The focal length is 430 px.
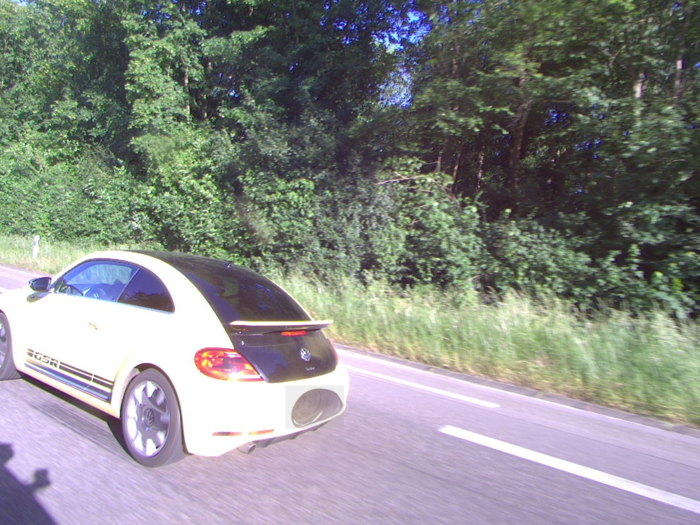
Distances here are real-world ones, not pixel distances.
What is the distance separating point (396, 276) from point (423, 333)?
13.8 ft

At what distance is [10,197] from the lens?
23.7 metres

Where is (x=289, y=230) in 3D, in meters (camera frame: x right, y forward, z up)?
(-1.85, 13.36, 0.95)

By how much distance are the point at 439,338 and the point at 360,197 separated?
18.5 ft

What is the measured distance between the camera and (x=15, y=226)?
75.3ft

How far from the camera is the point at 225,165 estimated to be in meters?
15.6

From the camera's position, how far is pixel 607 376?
22.3ft

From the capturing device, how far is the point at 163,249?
17632 mm

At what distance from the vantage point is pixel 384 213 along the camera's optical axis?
13.0m

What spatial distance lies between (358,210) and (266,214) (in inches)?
123

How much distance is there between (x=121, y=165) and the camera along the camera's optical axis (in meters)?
24.1

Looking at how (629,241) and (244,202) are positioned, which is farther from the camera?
(244,202)

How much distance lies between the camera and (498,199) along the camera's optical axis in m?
15.4

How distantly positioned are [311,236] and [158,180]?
8.98m

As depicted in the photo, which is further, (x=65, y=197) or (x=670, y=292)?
(x=65, y=197)

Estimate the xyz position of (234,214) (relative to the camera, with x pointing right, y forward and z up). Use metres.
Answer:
(-3.94, 14.74, 1.57)

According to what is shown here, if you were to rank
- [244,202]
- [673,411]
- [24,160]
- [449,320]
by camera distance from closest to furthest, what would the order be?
[673,411] < [449,320] < [244,202] < [24,160]

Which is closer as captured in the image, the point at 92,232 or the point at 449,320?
the point at 449,320

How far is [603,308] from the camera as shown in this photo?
10.1 meters

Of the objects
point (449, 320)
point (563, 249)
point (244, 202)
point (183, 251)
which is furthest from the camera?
point (183, 251)

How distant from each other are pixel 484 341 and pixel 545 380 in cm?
129

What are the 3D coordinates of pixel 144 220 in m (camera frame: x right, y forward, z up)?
(-8.66, 18.23, 1.71)

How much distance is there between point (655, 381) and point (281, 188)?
1044 cm
